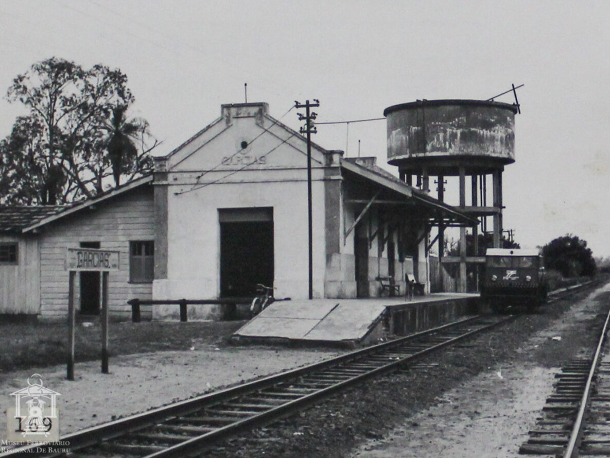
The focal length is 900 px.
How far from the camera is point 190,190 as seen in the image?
2756 centimetres

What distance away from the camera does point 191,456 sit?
787 cm

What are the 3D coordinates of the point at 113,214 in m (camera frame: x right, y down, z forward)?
(-6.14, -0.48, 28.73)

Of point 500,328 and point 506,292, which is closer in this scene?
point 500,328

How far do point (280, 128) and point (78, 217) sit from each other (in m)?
7.42

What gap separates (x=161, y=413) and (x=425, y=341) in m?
11.7

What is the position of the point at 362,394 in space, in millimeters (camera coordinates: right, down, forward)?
(747, 2166, 11719)

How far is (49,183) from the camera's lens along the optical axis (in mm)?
47426

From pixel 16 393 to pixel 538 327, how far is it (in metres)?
18.4

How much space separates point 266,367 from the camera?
15.3 metres

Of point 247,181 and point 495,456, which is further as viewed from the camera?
point 247,181

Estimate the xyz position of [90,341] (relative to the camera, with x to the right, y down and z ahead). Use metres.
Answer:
(-4.46, 2.34, 18.62)

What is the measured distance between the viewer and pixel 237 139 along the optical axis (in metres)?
27.4

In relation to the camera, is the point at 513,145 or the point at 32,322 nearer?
the point at 32,322

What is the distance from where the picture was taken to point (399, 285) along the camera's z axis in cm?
3369

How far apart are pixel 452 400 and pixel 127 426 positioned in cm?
462

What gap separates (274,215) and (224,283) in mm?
2694

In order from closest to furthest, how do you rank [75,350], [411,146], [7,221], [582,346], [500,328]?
1. [75,350]
2. [582,346]
3. [500,328]
4. [7,221]
5. [411,146]

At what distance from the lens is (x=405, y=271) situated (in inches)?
1448

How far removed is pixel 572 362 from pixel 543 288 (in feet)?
66.9

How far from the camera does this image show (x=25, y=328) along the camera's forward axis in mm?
24290

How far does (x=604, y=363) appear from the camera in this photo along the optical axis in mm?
15700

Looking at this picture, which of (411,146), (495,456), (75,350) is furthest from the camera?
(411,146)
